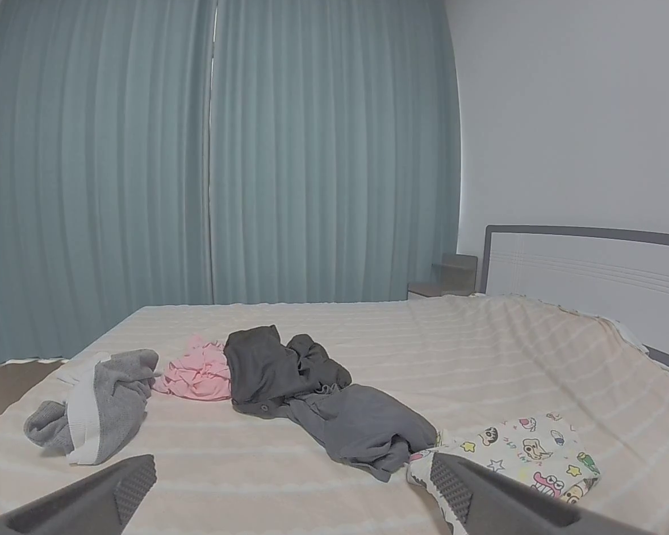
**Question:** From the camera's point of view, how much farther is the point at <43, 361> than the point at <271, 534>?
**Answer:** 101.9 centimetres.

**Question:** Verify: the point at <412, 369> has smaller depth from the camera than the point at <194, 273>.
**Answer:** Yes.

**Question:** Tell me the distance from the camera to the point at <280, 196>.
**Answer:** 169.0 centimetres.

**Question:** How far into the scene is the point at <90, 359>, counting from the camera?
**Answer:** 55.8 centimetres.

